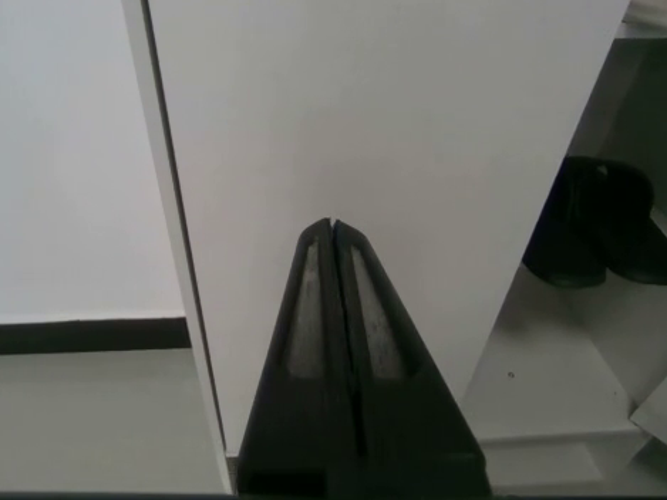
Input: Of the spot at pixel x=215, y=325 and the spot at pixel x=60, y=172, which lies nearer to the camera?
Output: the spot at pixel x=215, y=325
Input: I need to know which is nearer the camera, the spot at pixel x=0, y=479 or the spot at pixel x=450, y=22.
Output: the spot at pixel x=450, y=22
Input: The spot at pixel x=285, y=240 and the spot at pixel x=219, y=30: which one is nearer to the camera?
Output: the spot at pixel x=219, y=30
Input: the camera and the spot at pixel x=27, y=250 more than 74 centimetres apart? Yes or no?
Output: no
Input: How far does the spot at pixel x=215, y=325 sit from the spot at pixel x=0, y=479?
Output: approximately 43.3 centimetres
Input: Distance of the spot at pixel x=27, y=250 relative to the spot at pixel x=285, y=240?
Output: approximately 42.8 centimetres
